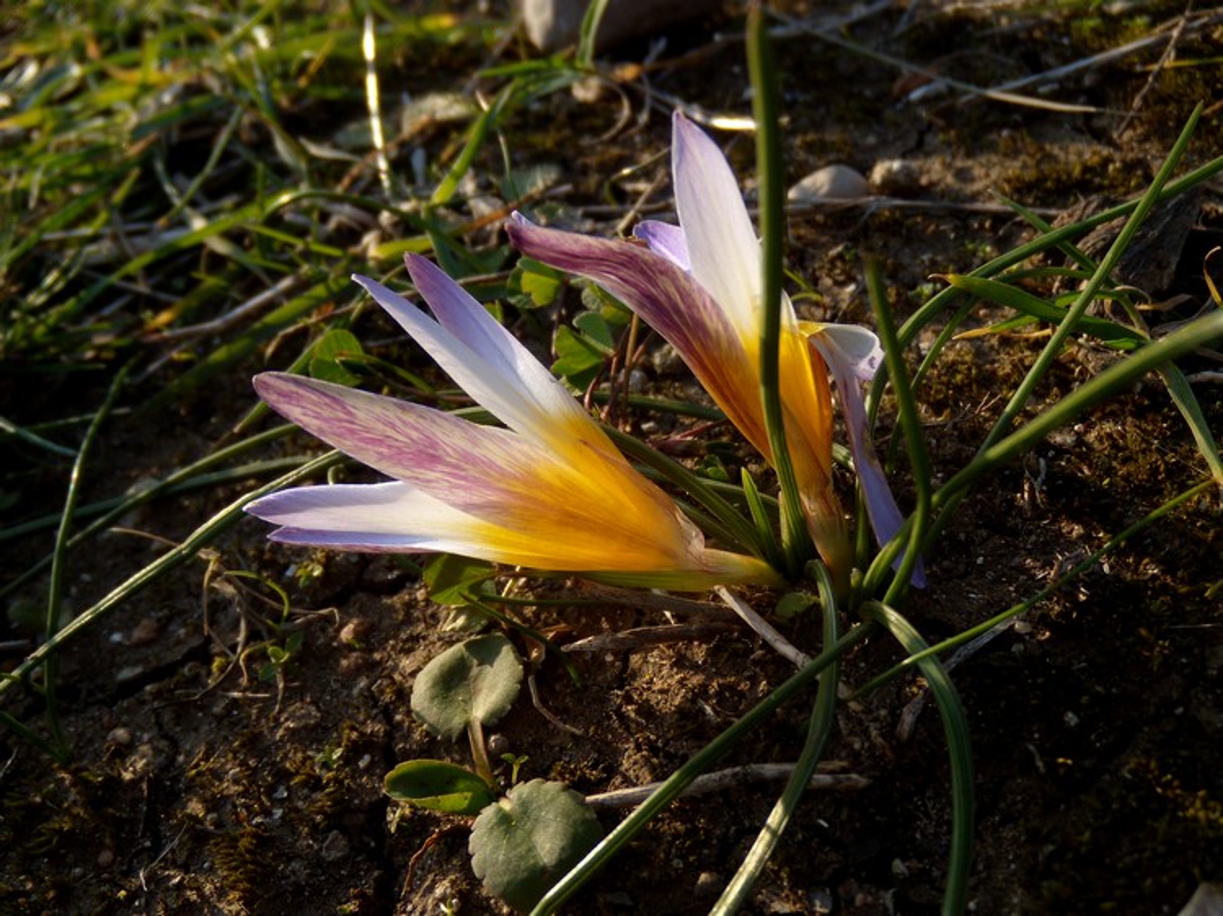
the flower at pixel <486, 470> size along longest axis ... 37 millimeters
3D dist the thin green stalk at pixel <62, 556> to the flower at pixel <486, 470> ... 52 millimeters
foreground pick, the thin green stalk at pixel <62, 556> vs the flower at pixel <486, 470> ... The flower
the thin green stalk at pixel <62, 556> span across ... 1 millimeter
